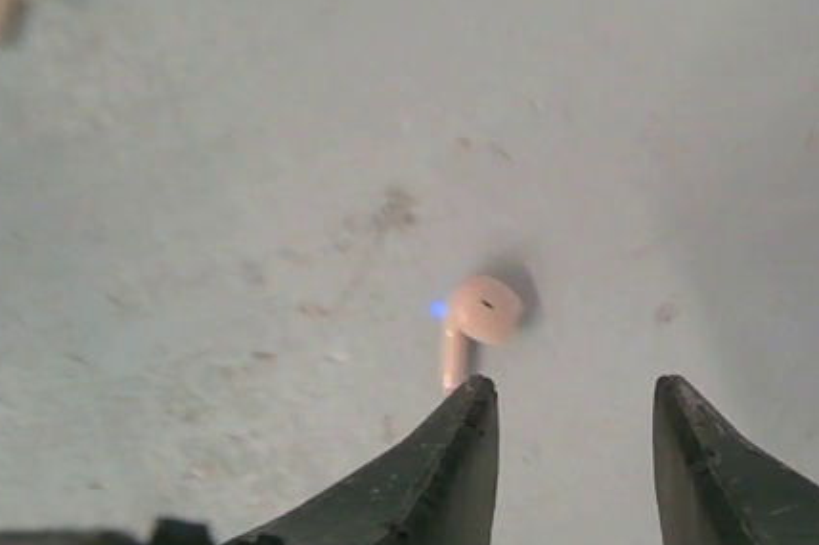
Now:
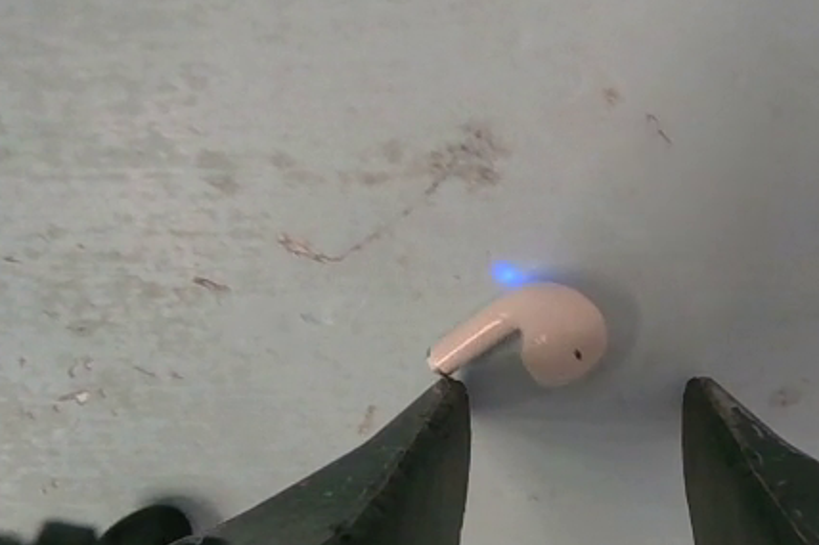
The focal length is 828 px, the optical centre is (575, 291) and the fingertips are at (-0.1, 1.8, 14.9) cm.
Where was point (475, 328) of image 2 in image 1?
[440, 335]
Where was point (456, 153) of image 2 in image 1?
[386, 211]
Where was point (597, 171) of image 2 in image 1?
[475, 192]
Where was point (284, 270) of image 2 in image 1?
[304, 329]
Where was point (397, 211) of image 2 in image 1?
[362, 263]
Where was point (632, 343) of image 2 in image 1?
[541, 304]
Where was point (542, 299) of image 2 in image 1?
[467, 286]
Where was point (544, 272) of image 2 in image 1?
[466, 272]
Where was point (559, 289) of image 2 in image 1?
[477, 278]
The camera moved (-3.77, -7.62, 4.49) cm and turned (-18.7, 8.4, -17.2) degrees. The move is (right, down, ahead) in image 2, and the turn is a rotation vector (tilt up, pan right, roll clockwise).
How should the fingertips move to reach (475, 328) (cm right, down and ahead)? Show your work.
Match in image 1: (440, 335)
Lens distortion: small
With the camera's turn undone = (440, 335) rotated by (18.7, -8.4, 17.2) degrees = (338, -7)
Disparity in y = -7 - 328 = -335 px
Pixels from centre = -7 - 291 = -298 px
Depth = (focal length * move down - pixels from centre * move ahead) / disparity = (828 * (-7.62) - (-298) * 4.49) / (-335) = (-6309.36 - (-1338.02)) / (-335) = -4971.34 / (-335) = 14.8 cm
Right of the camera = (x - centre x) * depth / focal length = (475 - 575) * 14.8 / 828 = -1.8 cm
Down from the camera = (y - centre y) * depth / focal length = (328 - 291) * 14.8 / 828 = 0.7 cm
From the fingertips = (right, down, depth) - fingertips = (-1.8, 0.7, 14.8) - (-0.1, 1.8, 14.9) = (-1.7, -1.1, -0.1) cm
Between the fingers? maybe
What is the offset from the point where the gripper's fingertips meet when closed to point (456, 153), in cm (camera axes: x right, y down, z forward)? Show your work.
Match in image 1: (386, 211)
Lens distortion: small
With the camera's turn undone = (386, 211) rotated by (18.7, -8.4, 17.2) degrees = (308, -172)
Disparity in y = -172 - 153 = -325 px
Pixels from centre = -172 - 291 = -463 px
Depth = (focal length * move down - pixels from centre * move ahead) / disparity = (828 * (-7.62) - (-463) * 4.49) / (-325) = (-6309.36 - (-2078.87)) / (-325) = -4230.49 / (-325) = 13.0 cm
Right of the camera = (x - centre x) * depth / focal length = (456 - 575) * 13.0 / 828 = -1.9 cm
Down from the camera = (y - centre y) * depth / focal length = (153 - 291) * 13.0 / 828 = -2.2 cm
From the fingertips = (right, down, depth) - fingertips = (-1.9, -2.2, 13.0) - (-0.1, 1.8, 14.9) = (-1.8, -4.0, -1.9) cm
Between the fingers? no
